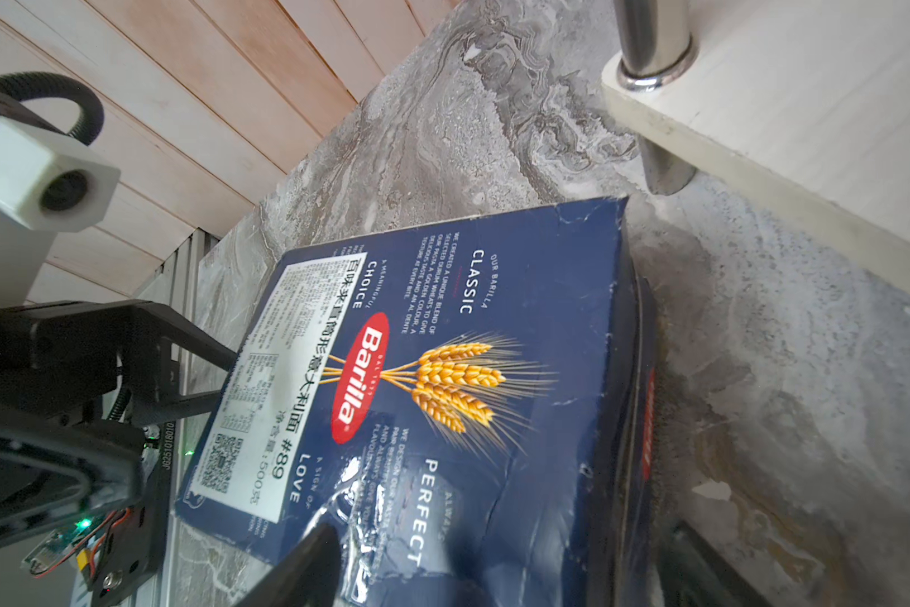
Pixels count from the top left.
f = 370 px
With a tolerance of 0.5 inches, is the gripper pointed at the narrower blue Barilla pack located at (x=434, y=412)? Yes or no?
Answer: no
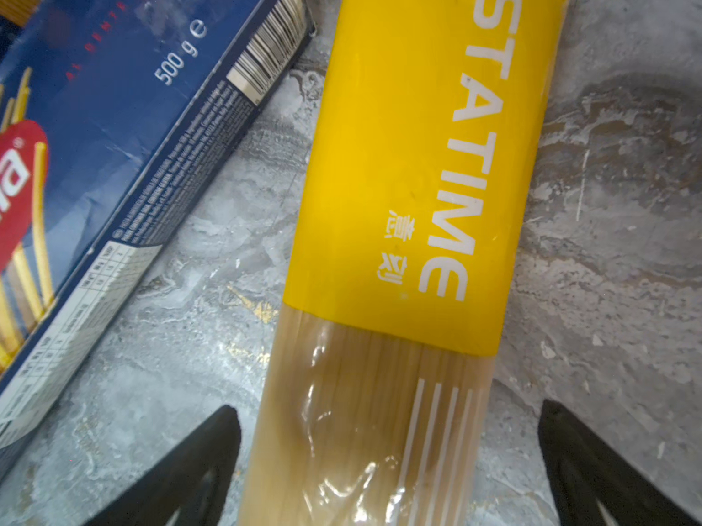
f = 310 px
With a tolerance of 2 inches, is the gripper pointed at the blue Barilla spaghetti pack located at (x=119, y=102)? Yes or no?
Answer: no
